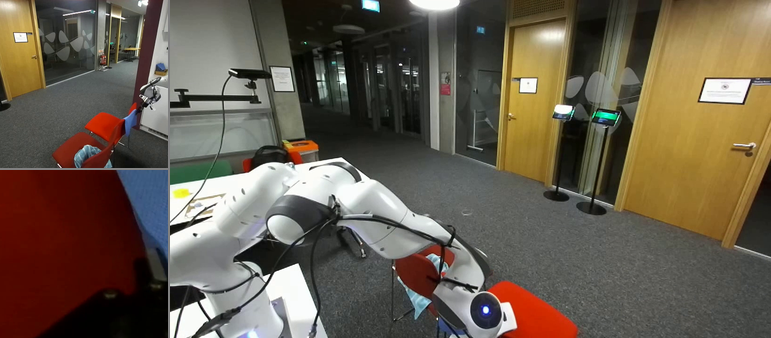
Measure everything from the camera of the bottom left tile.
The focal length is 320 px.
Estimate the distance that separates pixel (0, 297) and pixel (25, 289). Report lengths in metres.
0.015 m.
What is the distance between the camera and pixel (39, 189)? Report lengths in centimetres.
26.1 cm.
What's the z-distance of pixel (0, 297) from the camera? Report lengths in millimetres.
197 mm.
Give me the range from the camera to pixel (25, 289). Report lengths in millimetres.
201 mm.
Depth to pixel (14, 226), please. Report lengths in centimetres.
23.8 cm.
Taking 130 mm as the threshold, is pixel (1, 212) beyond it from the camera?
Yep.
